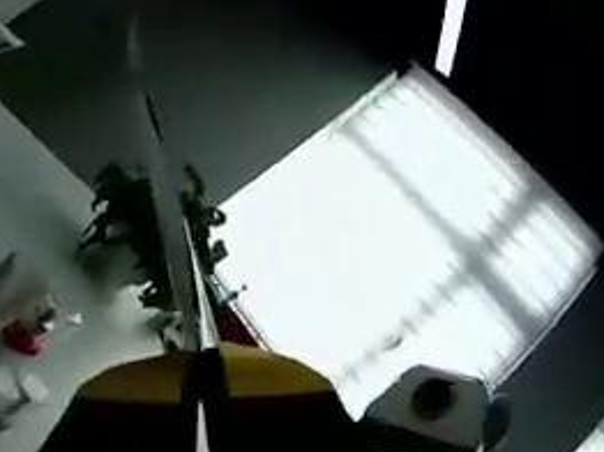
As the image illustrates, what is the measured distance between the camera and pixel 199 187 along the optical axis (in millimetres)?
1215

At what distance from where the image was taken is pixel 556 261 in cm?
261.6

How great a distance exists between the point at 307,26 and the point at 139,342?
266.9cm

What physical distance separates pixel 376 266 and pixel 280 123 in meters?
1.04

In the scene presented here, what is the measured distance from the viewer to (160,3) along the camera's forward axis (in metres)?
3.23

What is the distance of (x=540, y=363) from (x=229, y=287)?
180.6 cm

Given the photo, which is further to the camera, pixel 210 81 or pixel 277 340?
pixel 210 81

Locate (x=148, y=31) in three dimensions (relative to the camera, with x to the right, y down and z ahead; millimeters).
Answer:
(-1076, -1384, 3144)

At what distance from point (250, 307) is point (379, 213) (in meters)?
0.89

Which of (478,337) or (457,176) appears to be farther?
(457,176)

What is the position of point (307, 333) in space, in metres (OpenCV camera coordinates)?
(0.047, 0.580, 2.601)

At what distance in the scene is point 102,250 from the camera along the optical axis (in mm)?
1067

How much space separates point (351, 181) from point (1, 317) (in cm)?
265.8

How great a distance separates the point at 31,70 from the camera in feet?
10.03

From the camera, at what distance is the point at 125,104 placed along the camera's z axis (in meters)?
2.96

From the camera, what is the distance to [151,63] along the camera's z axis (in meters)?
3.06

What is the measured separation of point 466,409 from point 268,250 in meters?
2.50

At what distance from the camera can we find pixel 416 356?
2.53 metres

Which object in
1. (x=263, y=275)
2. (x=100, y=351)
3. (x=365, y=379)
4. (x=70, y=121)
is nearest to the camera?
(x=100, y=351)

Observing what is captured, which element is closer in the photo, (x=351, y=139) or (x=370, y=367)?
(x=370, y=367)

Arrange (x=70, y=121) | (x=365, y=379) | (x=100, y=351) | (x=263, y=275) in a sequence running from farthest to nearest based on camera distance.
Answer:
(x=70, y=121) > (x=263, y=275) > (x=365, y=379) > (x=100, y=351)

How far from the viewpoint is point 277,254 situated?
2736 mm

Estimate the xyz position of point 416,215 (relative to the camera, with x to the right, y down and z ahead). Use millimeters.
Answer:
(661, -41, 2770)
